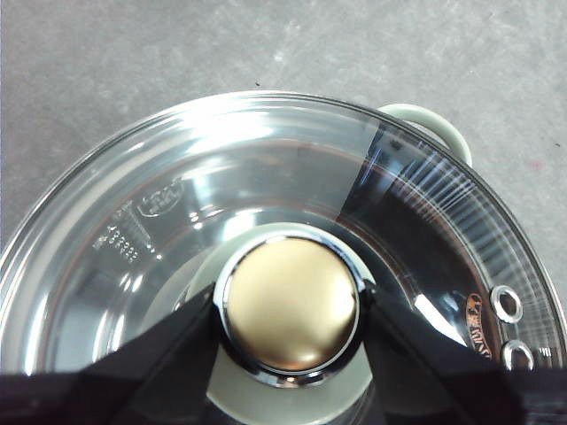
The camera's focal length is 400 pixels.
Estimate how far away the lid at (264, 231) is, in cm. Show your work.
Physical size: about 23.1 cm
Opposite edges: (17, 234), (518, 228)
Apparent size = sqrt((518 - 17)^2 + (234 - 228)^2) = 501 px
Depth = focal length * physical size / apparent size = 400 * 23.1 / 501 = 18.4 cm
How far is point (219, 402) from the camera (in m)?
0.122
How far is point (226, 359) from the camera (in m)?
0.119
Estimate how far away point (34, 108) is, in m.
0.361
